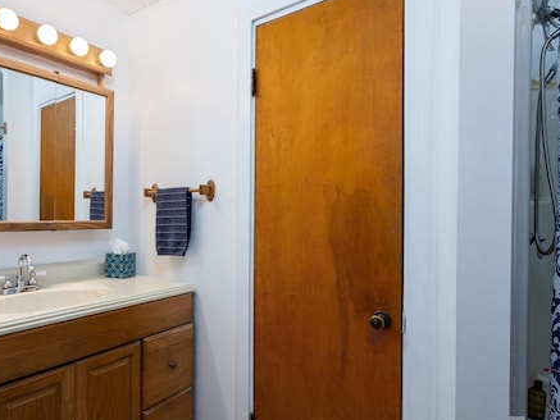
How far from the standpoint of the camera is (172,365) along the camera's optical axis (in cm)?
163

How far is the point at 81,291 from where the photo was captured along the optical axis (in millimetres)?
1566

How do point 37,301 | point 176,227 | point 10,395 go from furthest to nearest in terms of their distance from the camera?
point 176,227, point 37,301, point 10,395

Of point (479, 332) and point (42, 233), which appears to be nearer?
point (479, 332)

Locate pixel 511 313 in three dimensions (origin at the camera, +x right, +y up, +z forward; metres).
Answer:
(0.61, -0.28, 1.07)

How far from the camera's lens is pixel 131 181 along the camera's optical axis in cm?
208

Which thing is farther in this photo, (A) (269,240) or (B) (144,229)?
(B) (144,229)

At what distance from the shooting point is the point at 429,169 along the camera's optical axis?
50.0 inches

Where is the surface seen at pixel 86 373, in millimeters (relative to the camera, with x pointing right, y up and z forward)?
(-727, -612, 1258)

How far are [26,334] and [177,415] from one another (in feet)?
2.89

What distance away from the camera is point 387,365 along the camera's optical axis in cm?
132

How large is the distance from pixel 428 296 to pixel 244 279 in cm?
75

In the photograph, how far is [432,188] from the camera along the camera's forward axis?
1266 mm

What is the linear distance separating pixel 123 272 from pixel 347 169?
127 centimetres

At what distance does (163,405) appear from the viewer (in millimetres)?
1576

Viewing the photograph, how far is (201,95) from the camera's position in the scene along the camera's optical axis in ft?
5.89

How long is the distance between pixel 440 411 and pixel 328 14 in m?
1.46

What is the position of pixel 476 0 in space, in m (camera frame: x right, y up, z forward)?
(0.54, 0.59, 1.14)

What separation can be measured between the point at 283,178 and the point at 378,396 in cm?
89

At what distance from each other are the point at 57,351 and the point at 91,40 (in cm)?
162

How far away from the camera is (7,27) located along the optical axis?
57.6 inches

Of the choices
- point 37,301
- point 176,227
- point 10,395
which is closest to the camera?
point 10,395
